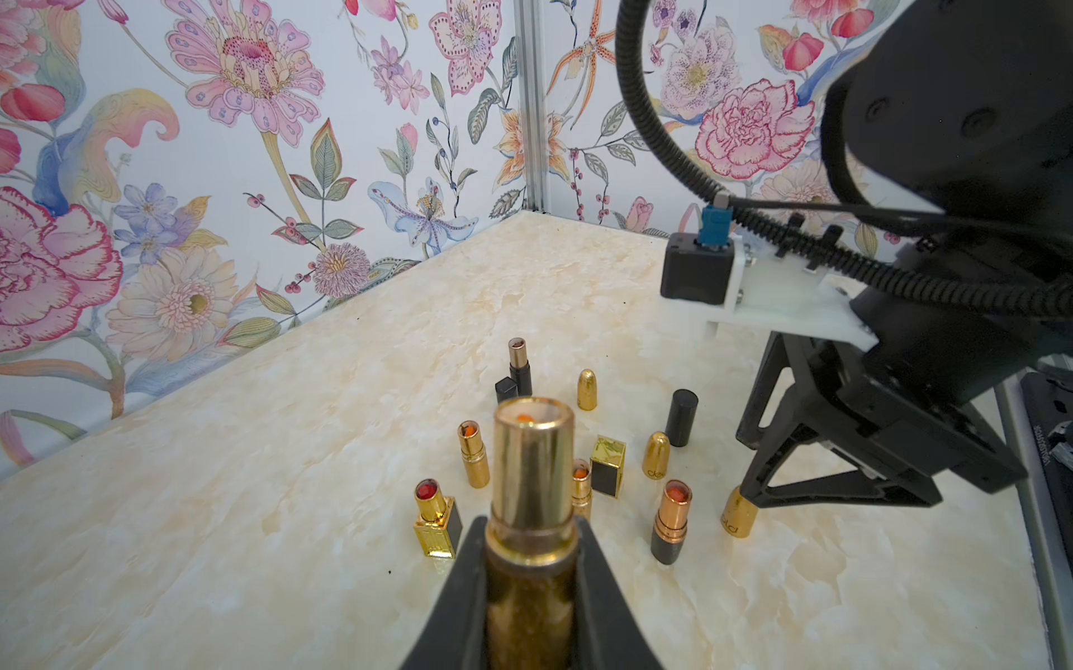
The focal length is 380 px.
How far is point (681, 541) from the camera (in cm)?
24.5
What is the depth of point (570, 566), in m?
0.07
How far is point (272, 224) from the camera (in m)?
0.51
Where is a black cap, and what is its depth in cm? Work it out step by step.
Pixel: (683, 401)
Edge pixels: (674, 446), (687, 389)
Span in pixels = sqrt((687 - 674)^2 + (446 - 389)^2) = 58 px
Physical span: about 5.0 cm
Distance = focal length * physical span / span in pixels = 380 * 5.0 / 58 = 32.8 cm
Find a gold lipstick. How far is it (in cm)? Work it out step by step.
Pixel: (531, 531)
Edge pixels: (485, 533), (577, 533)
Span in pixels = 577 - 485 = 92 px
Physical span: about 1.8 cm
Distance = focal length * physical span / span in pixels = 380 * 1.8 / 92 = 7.4 cm
